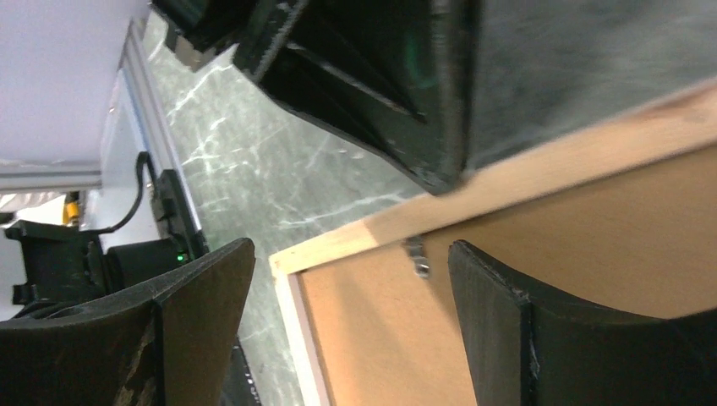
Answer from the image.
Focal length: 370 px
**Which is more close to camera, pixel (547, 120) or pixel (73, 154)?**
pixel (547, 120)

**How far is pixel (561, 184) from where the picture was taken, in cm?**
11.7 centimetres

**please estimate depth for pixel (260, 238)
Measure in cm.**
28.1 centimetres

